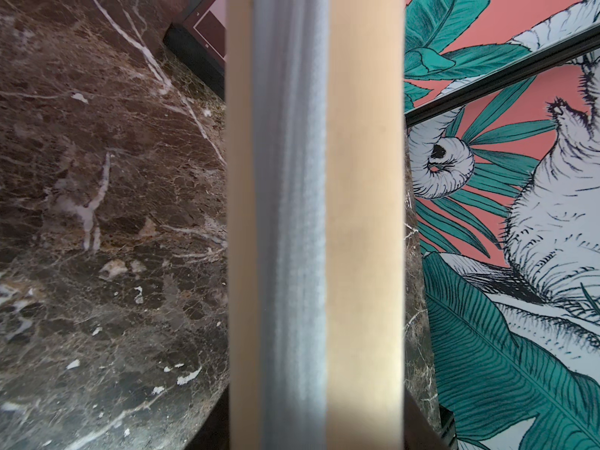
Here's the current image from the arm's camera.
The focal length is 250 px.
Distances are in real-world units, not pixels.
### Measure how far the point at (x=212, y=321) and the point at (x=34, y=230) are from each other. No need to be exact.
14 centimeters.

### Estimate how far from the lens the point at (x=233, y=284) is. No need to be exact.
6 centimeters.

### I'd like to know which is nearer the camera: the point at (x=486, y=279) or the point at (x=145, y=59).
The point at (x=145, y=59).

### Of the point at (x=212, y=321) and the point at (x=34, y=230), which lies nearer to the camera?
The point at (x=34, y=230).

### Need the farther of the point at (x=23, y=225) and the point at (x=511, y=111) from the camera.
The point at (x=511, y=111).

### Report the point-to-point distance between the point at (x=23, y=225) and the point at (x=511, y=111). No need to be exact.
84 centimeters.

